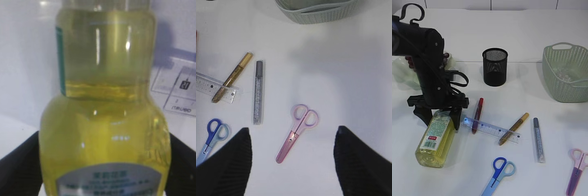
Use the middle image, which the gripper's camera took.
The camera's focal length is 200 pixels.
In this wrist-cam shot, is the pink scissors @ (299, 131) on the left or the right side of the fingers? right
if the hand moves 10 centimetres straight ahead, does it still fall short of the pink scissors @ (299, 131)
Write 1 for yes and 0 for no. 1
